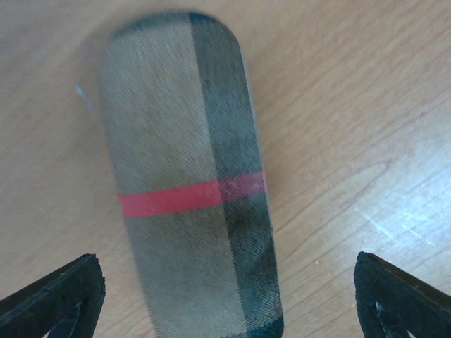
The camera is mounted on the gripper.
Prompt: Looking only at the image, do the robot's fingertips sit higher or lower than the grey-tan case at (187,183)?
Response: In the image, the robot's fingertips appear lower than the grey-tan case at (187,183).

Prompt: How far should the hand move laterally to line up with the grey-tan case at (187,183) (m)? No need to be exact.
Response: Just about 0.02 meters left.

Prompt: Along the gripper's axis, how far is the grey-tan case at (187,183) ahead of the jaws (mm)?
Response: About 38 millimeters.

